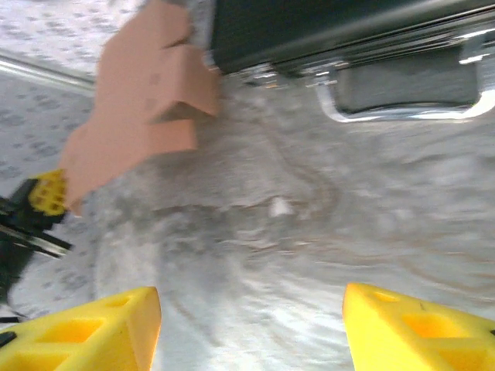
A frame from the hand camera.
Q1. left or right for the metal handle at (x=403, y=110)
Answer in a sentence.
A1. From the hand's current position, the metal handle at (x=403, y=110) is to the right.

Q2. What's the remaining forward stroke to the metal handle at (x=403, y=110)? Answer in a sentence.
A2. The approach-axis offset between the TCP and the metal handle at (x=403, y=110) is 11.8 centimeters.

Q3. Vertically, in the gripper's view, how far is the metal handle at (x=403, y=110) from the jaws' center line? Answer in a sentence.
A3. In the wrist view, the vertical jog that puts the tool tip in line with the metal handle at (x=403, y=110) is 3.5 centimeters up.

